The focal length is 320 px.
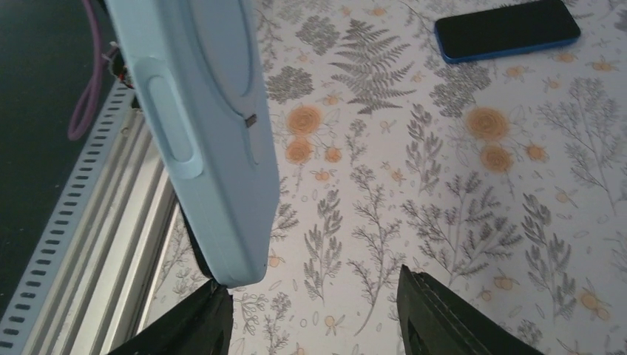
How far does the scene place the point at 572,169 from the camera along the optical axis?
296mm

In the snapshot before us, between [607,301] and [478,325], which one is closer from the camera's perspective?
[478,325]

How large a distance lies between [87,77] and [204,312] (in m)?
0.502

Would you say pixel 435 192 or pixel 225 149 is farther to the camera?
pixel 435 192

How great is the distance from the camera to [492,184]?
0.302m

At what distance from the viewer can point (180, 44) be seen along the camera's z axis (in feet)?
0.221

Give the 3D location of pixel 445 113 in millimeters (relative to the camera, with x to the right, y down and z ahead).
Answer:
(141, -72, 342)

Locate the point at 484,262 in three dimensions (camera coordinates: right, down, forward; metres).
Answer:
(0.148, 0.072, 0.274)

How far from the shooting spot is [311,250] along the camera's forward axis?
0.989 feet

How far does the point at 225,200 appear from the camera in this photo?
7.8 centimetres

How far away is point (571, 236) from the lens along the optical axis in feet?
0.895

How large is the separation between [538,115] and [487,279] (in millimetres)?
182

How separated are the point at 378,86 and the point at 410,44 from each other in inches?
2.97

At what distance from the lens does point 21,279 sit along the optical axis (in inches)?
12.97

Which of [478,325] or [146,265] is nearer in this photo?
[478,325]

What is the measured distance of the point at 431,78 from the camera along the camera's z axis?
36.4 centimetres

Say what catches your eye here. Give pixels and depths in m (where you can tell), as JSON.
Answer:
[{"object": "counter", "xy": [444, 185], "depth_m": 0.309}, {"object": "purple cable", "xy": [97, 77]}]

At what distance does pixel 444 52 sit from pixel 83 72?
0.488 m
